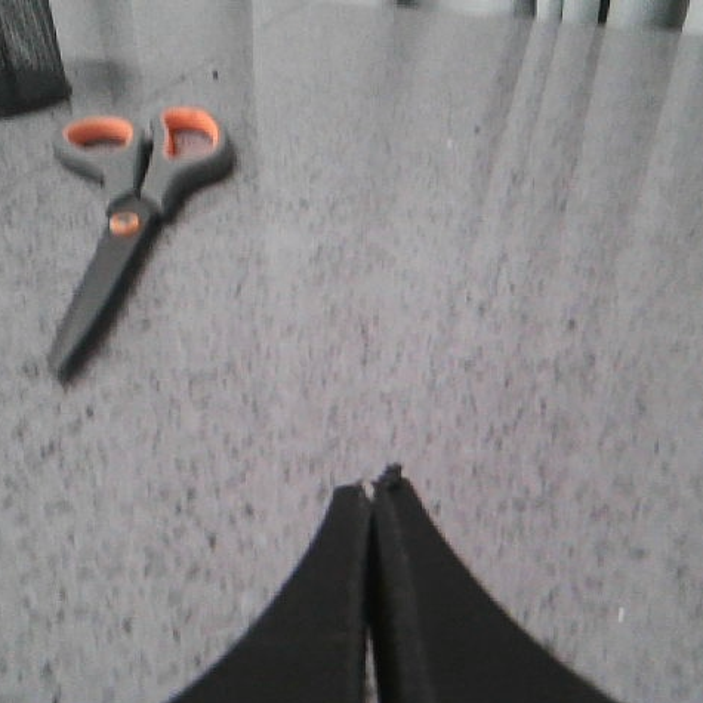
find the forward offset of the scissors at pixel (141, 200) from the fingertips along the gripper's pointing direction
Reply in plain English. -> Along where the gripper points, the separation between its tips and the scissors at pixel (141, 200) is 19.3 cm.
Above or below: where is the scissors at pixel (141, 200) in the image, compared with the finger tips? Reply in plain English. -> In the image, the scissors at pixel (141, 200) is above the finger tips.
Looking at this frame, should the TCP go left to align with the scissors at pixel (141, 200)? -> yes
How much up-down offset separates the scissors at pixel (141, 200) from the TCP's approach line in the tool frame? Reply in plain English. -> Aligning the fingers with the scissors at pixel (141, 200), as seen in the wrist camera, takes a vertical move of 2.1 cm up.
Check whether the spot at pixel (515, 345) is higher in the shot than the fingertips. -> Yes.
